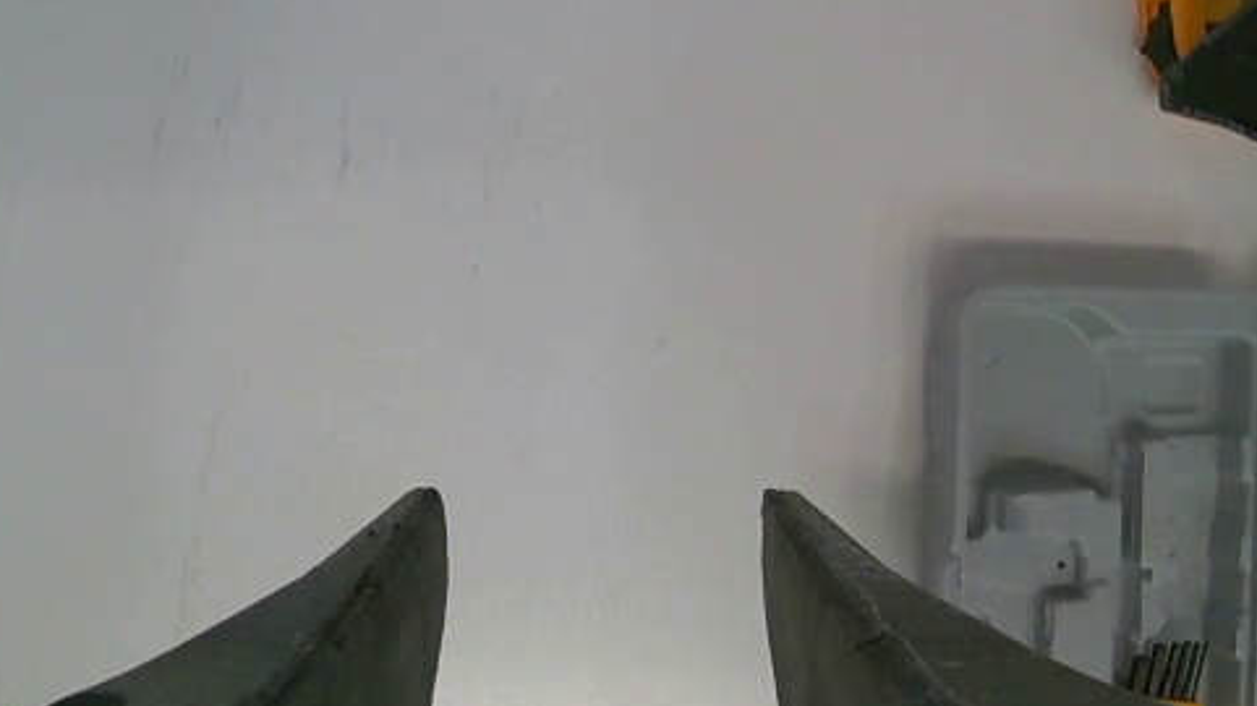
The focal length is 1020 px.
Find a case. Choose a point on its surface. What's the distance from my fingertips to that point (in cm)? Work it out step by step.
Where the fingertips would meet: at (601, 518), depth ≈ 14.9 cm
Case: at (1117, 427), depth ≈ 34.4 cm
Forward = object depth - fingertip depth = 34.4 - 14.9 = 19.5 cm
Right of the fingertips ≈ 17.2 cm
Down from the fingertips ≈ -0.6 cm
Straight-line distance = √(forward² + right² + down²) = √(19.5² + 17.2² + (-0.6)²) = 26.0 cm
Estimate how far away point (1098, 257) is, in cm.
34.5
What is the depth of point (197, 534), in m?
0.280
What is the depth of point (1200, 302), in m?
0.336
